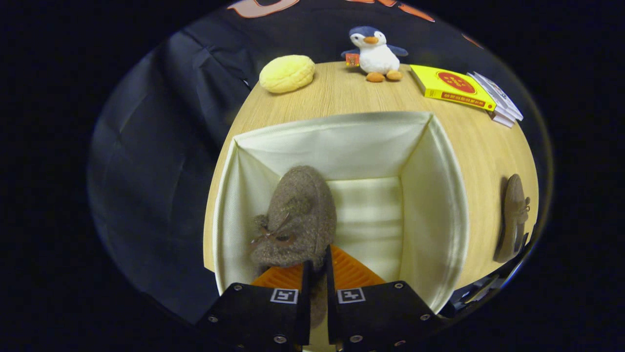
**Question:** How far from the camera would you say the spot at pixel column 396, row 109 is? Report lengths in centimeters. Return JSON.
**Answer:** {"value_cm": 30.5}

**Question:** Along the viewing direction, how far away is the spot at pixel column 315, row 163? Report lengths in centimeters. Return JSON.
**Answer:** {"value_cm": 21.0}

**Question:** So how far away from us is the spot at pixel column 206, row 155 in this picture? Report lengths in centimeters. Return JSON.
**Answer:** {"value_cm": 68.0}

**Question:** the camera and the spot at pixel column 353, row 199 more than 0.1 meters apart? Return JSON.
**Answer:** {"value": true}

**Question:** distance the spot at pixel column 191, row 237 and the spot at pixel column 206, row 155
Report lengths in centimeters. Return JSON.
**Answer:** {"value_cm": 48.1}

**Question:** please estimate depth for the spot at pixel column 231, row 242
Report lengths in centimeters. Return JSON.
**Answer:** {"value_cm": 14.3}

